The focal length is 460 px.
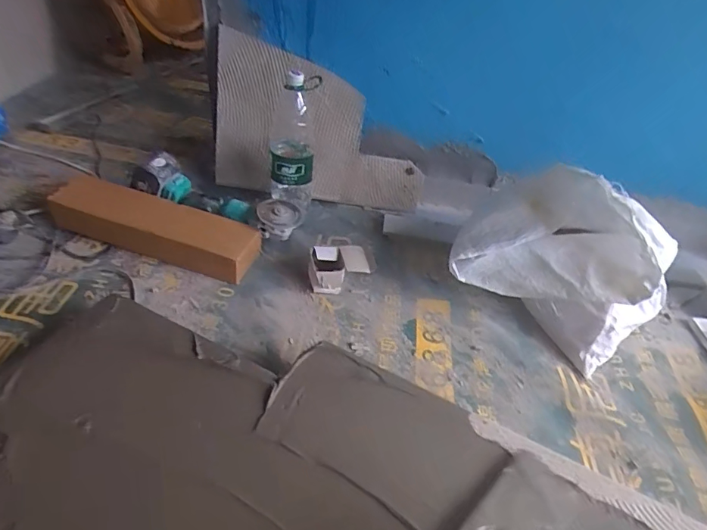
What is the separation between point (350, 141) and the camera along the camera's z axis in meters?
1.06

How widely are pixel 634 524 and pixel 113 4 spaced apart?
5.043 ft

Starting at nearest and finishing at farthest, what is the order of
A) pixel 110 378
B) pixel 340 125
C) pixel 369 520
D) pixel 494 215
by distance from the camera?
pixel 369 520
pixel 110 378
pixel 494 215
pixel 340 125

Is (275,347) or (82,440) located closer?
(82,440)

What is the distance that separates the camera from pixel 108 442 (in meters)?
0.59

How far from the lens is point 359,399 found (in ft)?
2.21

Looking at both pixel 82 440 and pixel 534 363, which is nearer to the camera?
pixel 82 440

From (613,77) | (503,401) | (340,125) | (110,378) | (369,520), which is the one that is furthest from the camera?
(613,77)

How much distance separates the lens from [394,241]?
1.06 metres

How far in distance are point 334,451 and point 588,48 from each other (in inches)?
41.40

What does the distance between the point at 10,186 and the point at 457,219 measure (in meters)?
1.01

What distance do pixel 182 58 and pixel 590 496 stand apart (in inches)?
58.03

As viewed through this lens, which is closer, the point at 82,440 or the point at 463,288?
the point at 82,440

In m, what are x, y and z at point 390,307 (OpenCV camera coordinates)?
(0.073, 0.082, 0.902)

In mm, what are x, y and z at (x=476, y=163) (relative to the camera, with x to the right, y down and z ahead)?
(292, -242, 1104)

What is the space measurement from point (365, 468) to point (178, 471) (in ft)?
0.78

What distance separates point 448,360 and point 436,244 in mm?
312

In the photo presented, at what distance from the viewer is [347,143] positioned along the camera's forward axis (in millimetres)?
1065

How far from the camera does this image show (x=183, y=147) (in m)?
1.15

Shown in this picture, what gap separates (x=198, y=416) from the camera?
627 mm

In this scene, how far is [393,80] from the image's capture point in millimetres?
1204

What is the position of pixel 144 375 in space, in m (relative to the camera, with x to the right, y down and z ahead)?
(-0.297, 0.157, 0.659)

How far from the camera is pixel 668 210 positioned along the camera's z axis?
3.709 ft
